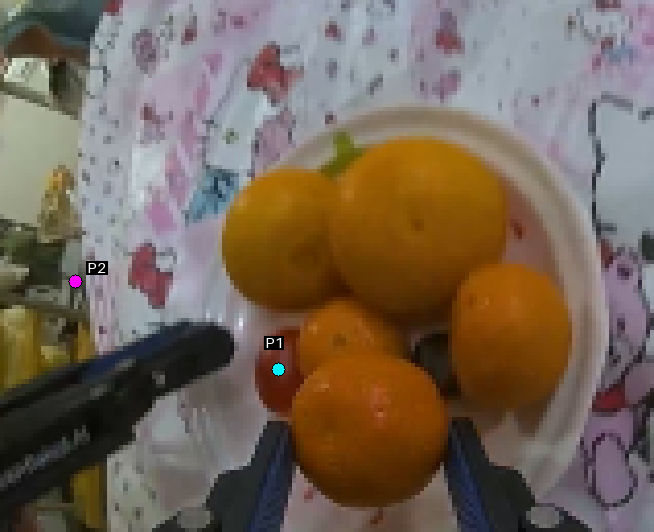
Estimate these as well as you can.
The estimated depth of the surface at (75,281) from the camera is 176.6 cm.
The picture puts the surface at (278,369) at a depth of 19.0 cm.
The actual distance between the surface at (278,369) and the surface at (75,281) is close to 190.4 cm.
